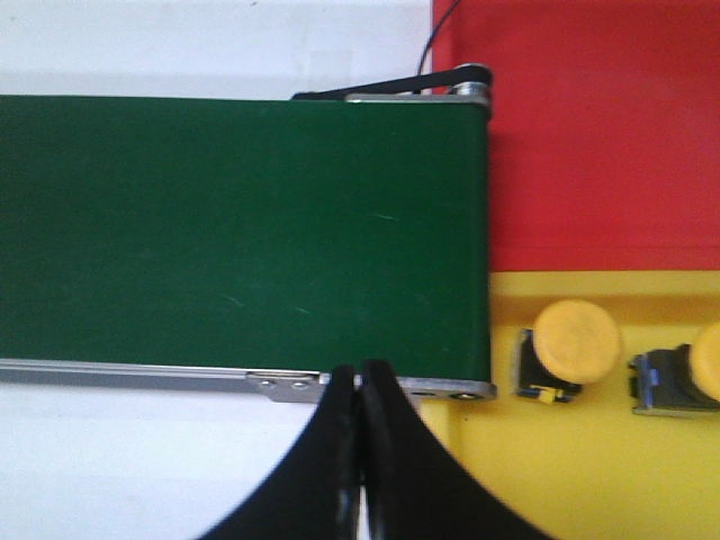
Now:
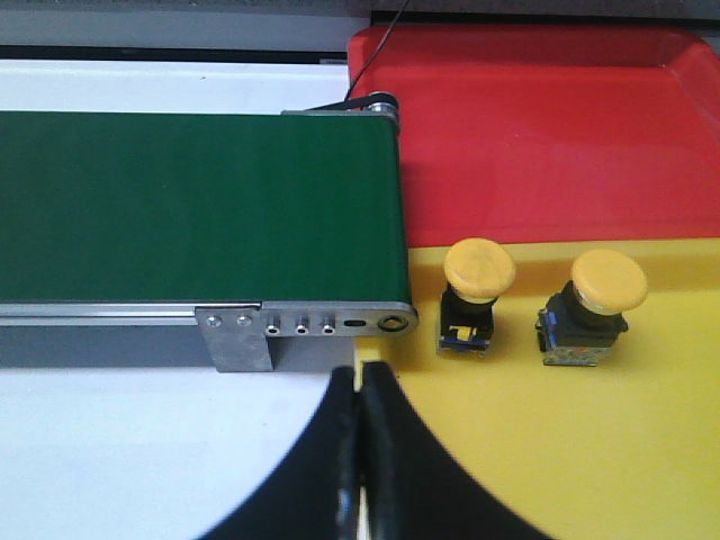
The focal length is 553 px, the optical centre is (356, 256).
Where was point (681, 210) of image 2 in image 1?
out of view
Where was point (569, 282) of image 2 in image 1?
[684, 352]
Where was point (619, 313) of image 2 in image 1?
out of view
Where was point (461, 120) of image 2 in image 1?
[565, 70]
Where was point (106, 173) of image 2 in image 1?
[145, 186]
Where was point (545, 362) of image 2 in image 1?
[634, 411]
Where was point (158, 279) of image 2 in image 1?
[207, 335]
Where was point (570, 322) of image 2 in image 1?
[675, 390]
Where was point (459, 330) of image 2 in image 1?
[543, 390]
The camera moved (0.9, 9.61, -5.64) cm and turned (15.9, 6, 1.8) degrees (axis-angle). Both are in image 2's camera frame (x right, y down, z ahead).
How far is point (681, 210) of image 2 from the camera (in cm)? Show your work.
In image 1: out of view, so can't triangulate
Estimated depth ≈ 41.7 cm
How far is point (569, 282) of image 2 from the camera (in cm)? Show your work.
In image 1: (684, 352)
Lens distortion: small
With the camera's turn undone = (684, 352) rotated by (-15.9, -6, -1.8) degrees = (639, 502)
Shift in y = 502 − 282 = 220 px
Pixels from centre = 502 − 256 = 246 px
Depth = (focal length × move down − pixels from centre × move ahead) / shift = (553 × 9.61 − 246 × (-5.64)) / 220 = (5314.33 − (-1387.44)) / 220 = 6701.77 / 220 = 30.5 cm
